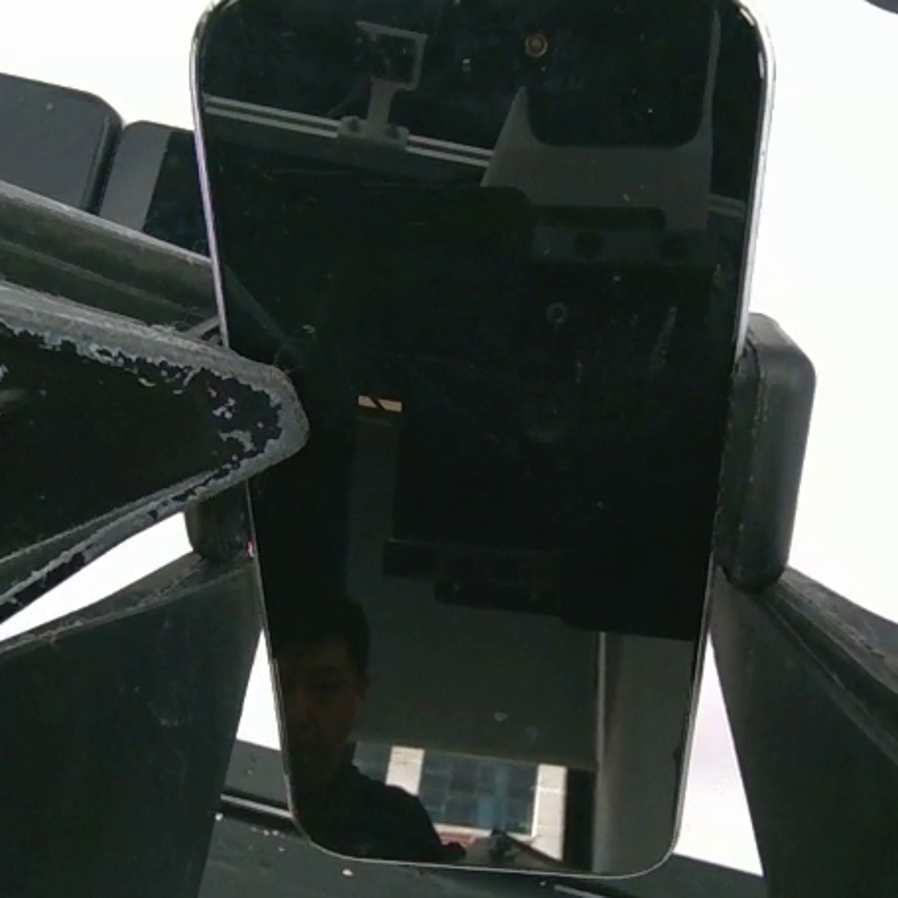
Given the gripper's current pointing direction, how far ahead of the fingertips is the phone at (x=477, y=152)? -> 14 millimetres
